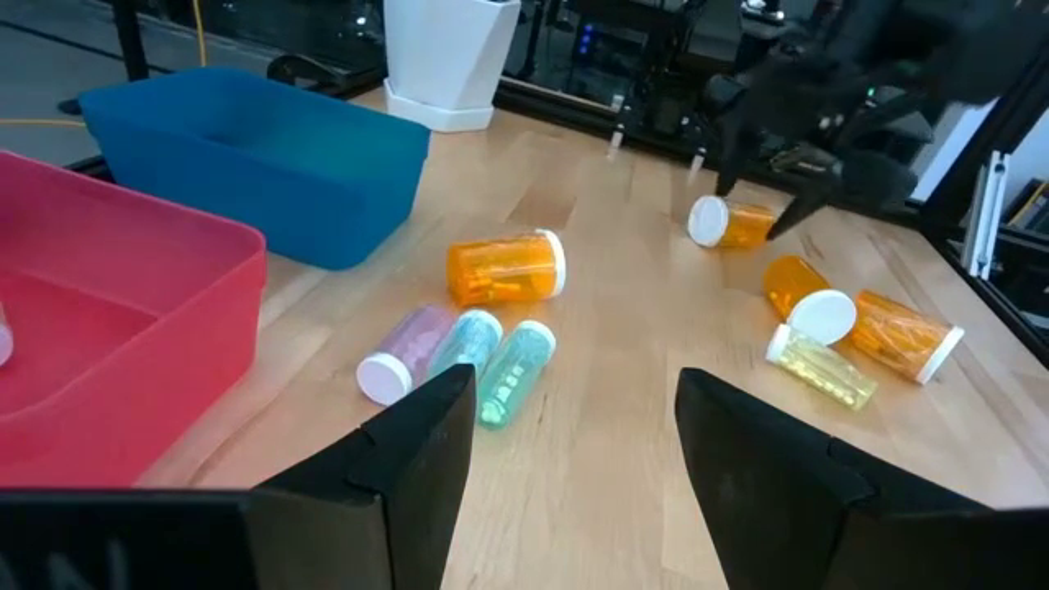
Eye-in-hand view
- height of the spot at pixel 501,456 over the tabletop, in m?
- 0.000 m.
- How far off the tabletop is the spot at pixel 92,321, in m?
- 0.000 m.
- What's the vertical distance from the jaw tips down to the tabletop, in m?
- 0.131 m.
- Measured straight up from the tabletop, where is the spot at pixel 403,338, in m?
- 0.023 m.
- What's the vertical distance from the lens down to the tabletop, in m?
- 0.206 m.
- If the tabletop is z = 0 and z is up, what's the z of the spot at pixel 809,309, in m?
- 0.030 m.
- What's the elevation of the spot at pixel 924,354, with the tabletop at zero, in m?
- 0.027 m.
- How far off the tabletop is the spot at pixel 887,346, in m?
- 0.018 m.
